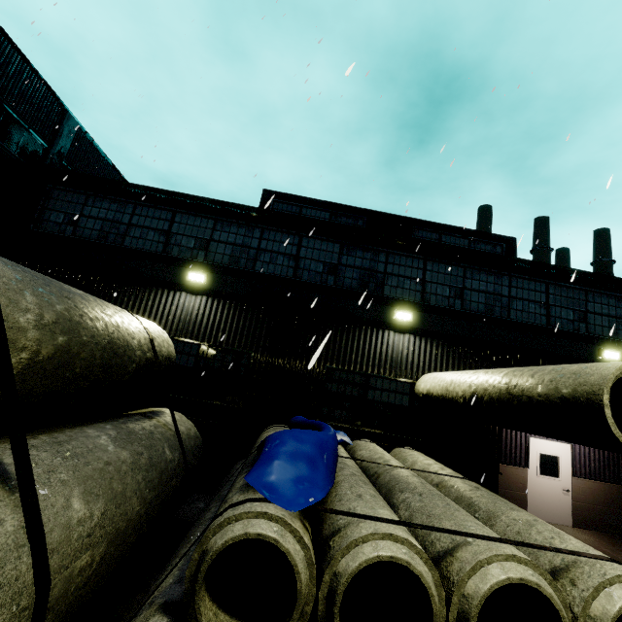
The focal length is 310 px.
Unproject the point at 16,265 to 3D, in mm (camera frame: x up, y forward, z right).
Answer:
(484, 3328, -3157)

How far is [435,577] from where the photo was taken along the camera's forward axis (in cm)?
262

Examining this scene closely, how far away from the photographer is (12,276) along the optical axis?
3.03 metres

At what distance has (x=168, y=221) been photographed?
368 inches

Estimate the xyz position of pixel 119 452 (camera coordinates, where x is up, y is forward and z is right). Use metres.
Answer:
(-1.70, 3.75, -2.31)

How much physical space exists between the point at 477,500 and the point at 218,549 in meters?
3.85

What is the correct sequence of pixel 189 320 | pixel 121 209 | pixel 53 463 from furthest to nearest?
1. pixel 121 209
2. pixel 189 320
3. pixel 53 463

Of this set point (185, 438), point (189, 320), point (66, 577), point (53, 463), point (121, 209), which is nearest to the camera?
point (66, 577)

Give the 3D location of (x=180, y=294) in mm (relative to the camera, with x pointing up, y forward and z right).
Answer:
(450, 8734, -3671)

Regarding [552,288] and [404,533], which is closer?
[404,533]

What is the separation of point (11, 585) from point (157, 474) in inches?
90.4

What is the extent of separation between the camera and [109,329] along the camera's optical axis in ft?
14.3

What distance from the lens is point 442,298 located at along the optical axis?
936cm

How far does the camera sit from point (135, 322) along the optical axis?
5453 mm

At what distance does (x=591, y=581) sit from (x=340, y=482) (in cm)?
245

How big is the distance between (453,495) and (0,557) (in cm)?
533

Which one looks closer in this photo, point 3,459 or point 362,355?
point 3,459

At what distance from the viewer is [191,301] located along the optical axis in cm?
871

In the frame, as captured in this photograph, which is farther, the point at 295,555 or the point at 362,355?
the point at 362,355

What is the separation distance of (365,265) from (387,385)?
3.56 metres

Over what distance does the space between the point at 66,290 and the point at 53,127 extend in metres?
19.1

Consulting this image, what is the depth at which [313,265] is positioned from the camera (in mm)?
9328

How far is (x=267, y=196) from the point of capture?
42.3 ft
